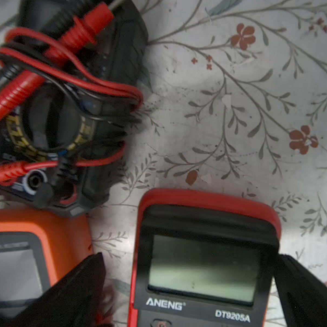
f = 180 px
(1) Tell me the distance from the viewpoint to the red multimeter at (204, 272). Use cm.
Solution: 10.5 centimeters
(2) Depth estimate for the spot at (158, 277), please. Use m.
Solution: 0.111 meters
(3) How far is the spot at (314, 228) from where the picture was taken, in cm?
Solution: 11.9 centimeters
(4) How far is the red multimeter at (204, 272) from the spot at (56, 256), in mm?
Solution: 89 millimeters
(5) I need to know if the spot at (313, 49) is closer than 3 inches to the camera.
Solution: Nope
